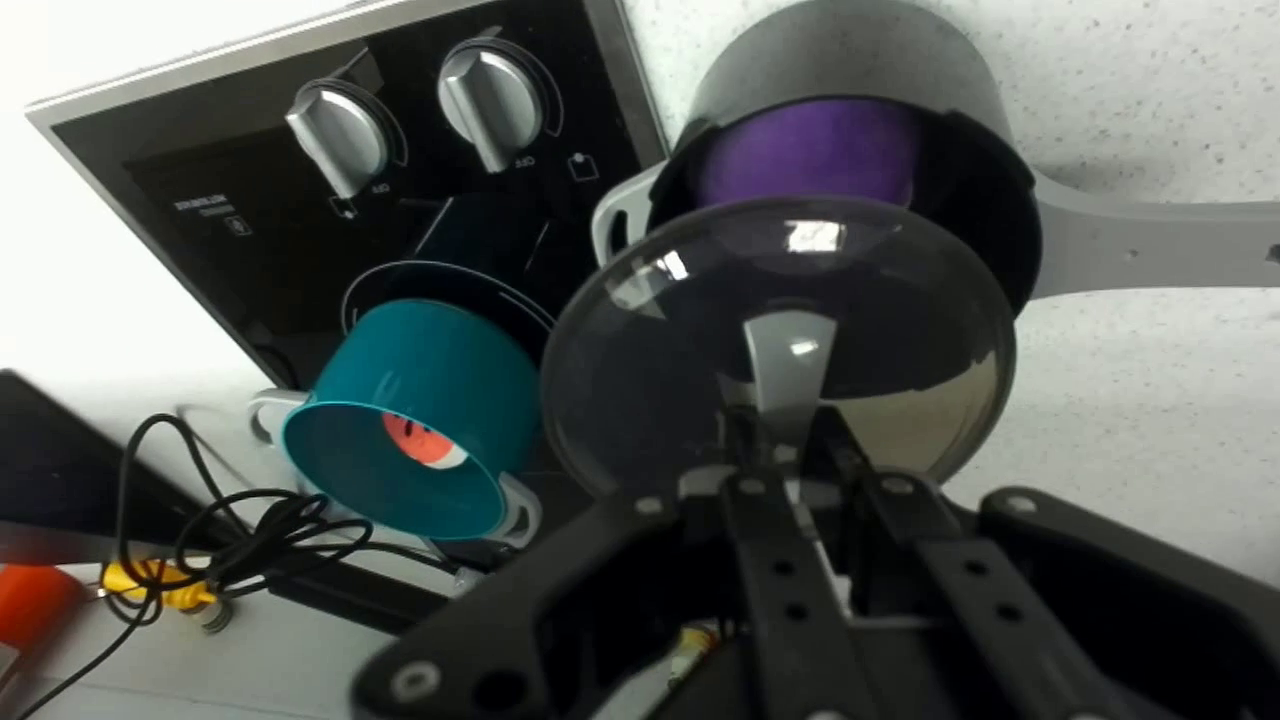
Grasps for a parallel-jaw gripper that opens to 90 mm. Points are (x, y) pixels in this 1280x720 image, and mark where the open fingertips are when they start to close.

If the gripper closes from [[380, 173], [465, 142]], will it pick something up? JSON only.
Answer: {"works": false, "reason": "finger_hits_object"}

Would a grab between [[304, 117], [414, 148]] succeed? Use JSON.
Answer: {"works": false, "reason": "slips"}

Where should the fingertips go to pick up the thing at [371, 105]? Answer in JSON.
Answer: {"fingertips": [[267, 64], [418, 190]]}

